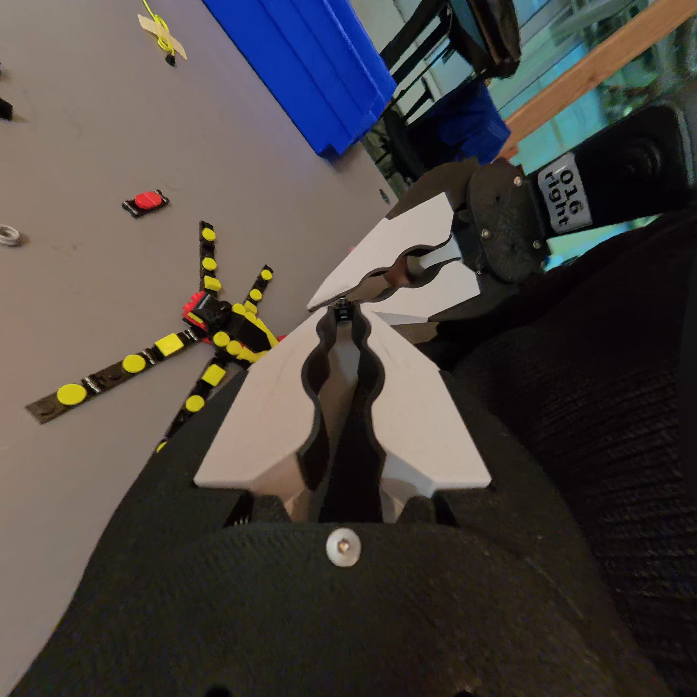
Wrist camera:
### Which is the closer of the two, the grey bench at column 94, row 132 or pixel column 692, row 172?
pixel column 692, row 172

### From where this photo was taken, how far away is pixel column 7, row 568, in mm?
around 92 mm

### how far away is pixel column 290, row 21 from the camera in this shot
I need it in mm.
around 306 mm

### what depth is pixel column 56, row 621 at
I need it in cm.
around 9.4 cm

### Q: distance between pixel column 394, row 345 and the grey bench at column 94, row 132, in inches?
around 8.4 in

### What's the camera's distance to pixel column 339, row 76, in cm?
around 32.6 cm

